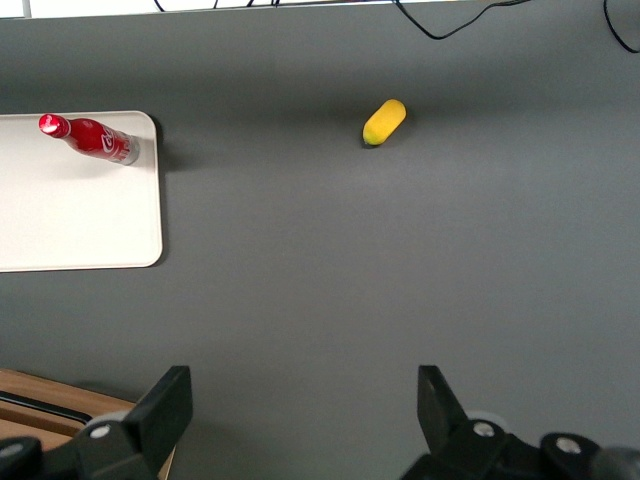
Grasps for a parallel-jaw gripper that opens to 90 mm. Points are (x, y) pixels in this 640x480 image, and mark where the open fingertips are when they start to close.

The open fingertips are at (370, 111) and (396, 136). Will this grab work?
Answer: Yes

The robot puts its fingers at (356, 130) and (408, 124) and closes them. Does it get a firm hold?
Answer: Yes

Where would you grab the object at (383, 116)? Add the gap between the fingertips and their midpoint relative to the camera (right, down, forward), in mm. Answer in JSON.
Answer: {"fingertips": [[369, 111], [396, 137]], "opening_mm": 61, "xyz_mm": [98, -195, 648]}

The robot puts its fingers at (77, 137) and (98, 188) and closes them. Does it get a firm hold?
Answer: No

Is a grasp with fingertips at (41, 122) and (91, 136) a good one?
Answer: Yes

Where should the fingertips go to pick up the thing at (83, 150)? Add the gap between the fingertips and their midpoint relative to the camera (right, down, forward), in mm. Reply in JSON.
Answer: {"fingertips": [[49, 137], [70, 112]], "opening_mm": 45, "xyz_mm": [-353, -154, 508]}

